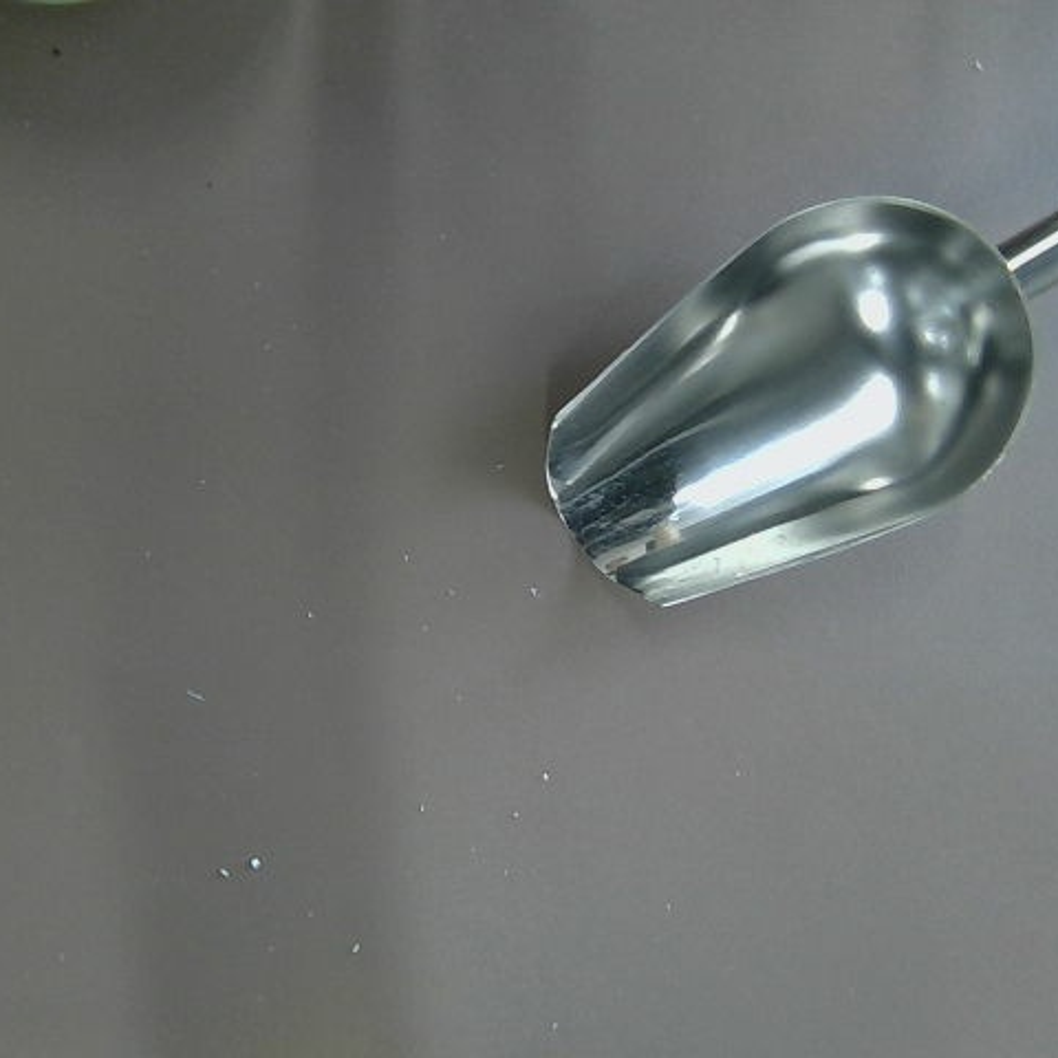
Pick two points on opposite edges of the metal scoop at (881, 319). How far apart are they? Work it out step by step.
True span ≈ 9.5 cm
Opposite edges: (798, 212), (993, 465)
Apparent span = √((993 - 798)² + (465 - 212)²) = 319 px
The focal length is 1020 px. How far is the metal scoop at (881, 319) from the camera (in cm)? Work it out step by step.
Depth = focal length · true span / apparent span = 1020 · 9.5 / 319 = 30.4 cm
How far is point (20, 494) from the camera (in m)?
0.338
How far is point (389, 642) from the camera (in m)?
0.341
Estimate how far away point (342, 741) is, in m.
0.343
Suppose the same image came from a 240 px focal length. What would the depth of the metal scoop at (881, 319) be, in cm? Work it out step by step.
Depth = focal length · true span / apparent span = 240 · 9.5 / 319 = 7.1 cm
